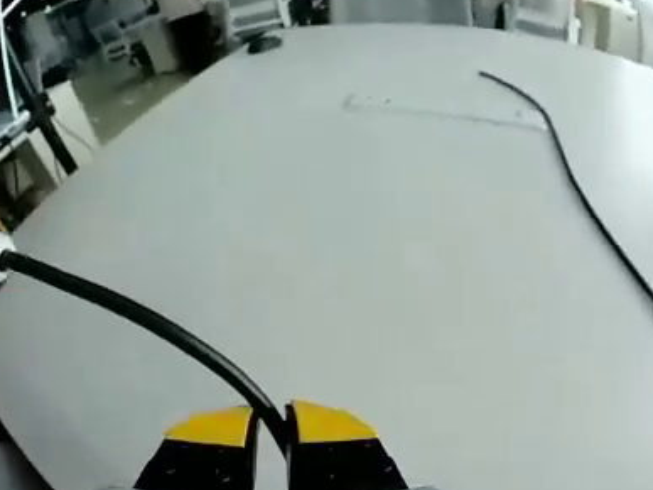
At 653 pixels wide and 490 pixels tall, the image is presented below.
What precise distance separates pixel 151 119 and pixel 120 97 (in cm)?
351.4

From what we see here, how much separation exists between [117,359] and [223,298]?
10.8cm

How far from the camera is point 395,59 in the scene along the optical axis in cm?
64.9

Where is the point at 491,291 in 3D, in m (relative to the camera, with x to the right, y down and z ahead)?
(0.131, 0.036, 0.257)

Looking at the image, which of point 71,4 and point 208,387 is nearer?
point 208,387

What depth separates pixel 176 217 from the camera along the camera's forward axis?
0.378 meters

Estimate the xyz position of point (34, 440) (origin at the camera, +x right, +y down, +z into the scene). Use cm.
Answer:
(-23.4, 17.3, 19.1)

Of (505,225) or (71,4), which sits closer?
(505,225)

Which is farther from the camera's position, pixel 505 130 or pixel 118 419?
pixel 505 130

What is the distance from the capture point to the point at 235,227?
1.151ft

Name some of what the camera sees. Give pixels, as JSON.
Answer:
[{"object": "cable", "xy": [134, 313]}]

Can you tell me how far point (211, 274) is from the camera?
1.016 ft

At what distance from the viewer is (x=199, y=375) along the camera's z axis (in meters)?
0.238

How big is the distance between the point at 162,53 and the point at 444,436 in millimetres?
4171

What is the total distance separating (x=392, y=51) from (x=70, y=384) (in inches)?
31.74

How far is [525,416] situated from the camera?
7.33 inches

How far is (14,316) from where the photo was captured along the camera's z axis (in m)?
0.291

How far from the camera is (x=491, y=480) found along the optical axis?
16.3cm
